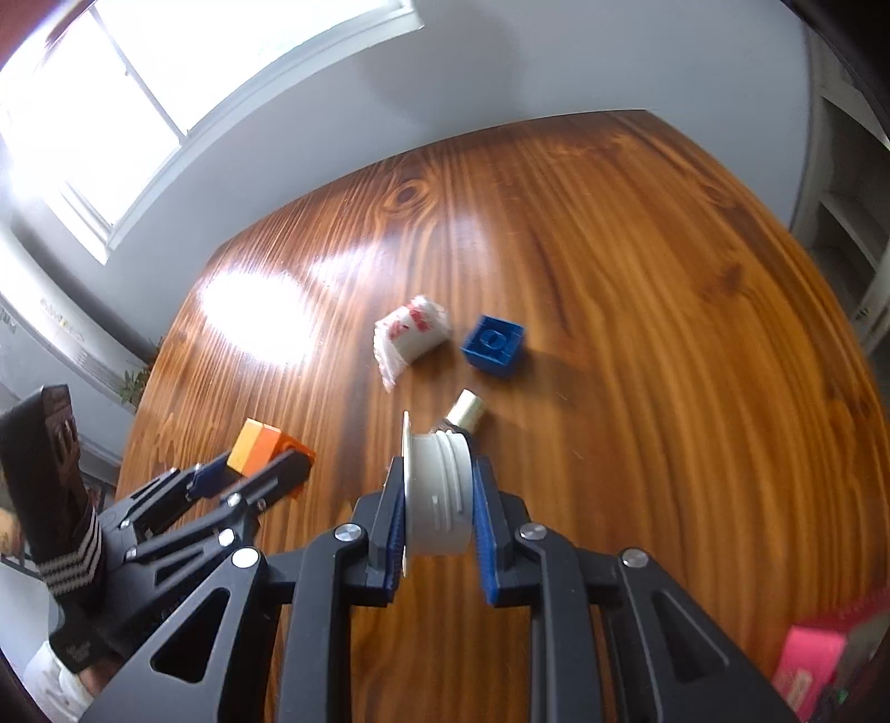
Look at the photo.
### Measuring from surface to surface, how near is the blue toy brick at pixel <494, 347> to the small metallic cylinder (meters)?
0.020

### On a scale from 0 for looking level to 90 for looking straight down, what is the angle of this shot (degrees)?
52

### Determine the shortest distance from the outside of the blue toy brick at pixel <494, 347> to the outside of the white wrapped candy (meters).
0.020

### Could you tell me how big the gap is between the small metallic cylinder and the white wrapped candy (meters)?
0.044

